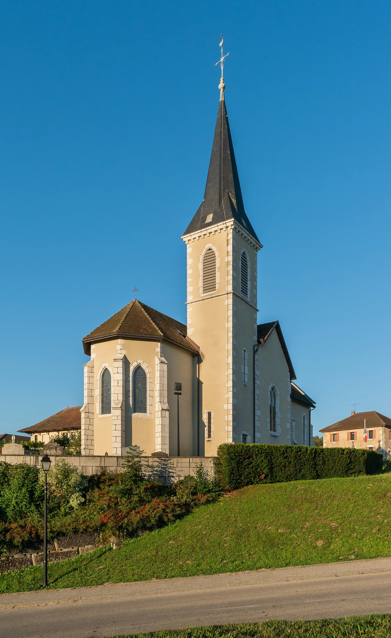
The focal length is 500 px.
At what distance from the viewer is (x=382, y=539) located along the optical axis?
15773mm

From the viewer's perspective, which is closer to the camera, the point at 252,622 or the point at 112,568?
the point at 252,622

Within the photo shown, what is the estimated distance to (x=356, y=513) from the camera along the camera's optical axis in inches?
700

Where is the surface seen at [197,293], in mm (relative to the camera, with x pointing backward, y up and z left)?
(-30438, 1553, -145)

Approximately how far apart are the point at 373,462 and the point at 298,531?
15581 mm

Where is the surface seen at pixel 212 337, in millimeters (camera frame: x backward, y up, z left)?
(-29078, -1052, -958)

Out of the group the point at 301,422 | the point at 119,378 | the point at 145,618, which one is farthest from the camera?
the point at 301,422

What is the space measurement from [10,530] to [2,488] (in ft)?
6.56

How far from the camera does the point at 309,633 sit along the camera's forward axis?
8812mm

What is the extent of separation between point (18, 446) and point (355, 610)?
48.0 ft

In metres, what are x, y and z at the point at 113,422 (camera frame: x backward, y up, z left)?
(-23.55, -4.87, 3.86)

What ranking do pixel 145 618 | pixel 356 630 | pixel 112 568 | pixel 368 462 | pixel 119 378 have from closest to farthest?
1. pixel 356 630
2. pixel 145 618
3. pixel 112 568
4. pixel 119 378
5. pixel 368 462

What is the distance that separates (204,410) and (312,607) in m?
17.5

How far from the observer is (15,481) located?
18.6 meters

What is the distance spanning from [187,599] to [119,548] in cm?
516

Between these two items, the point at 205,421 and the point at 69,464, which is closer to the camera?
the point at 69,464

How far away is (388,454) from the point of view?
5747 centimetres

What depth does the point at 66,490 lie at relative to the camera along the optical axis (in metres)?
18.8

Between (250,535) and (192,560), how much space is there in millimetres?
2432

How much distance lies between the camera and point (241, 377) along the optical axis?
94.3ft

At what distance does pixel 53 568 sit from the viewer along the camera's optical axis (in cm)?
1553

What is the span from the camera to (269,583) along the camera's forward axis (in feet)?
43.0
